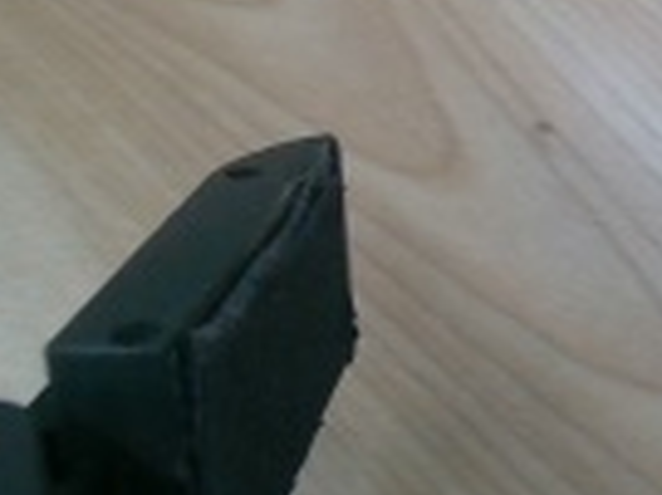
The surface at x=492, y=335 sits 12.2 centimetres from the camera.
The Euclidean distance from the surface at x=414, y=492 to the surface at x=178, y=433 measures 5.5 centimetres.
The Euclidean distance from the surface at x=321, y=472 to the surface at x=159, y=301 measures 5.4 centimetres.
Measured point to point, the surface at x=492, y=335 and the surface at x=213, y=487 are 5.9 centimetres apart.
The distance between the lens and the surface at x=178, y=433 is 6.8 centimetres.
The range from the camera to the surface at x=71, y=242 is 13.9 centimetres.
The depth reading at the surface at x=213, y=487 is 6.9 centimetres.
